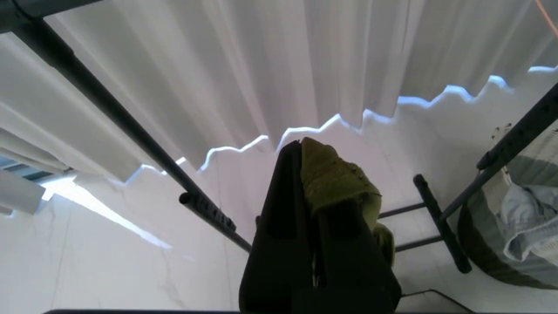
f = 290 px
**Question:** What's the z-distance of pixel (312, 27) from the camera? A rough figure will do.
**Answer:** 95 cm

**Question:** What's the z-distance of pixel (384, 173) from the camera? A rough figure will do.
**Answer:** 128 cm

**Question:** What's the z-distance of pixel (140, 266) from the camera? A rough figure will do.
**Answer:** 124 cm

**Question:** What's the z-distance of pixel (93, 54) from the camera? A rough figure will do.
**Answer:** 86 cm

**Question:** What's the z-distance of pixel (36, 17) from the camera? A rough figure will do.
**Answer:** 23 cm

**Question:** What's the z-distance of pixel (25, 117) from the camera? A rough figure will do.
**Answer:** 101 cm

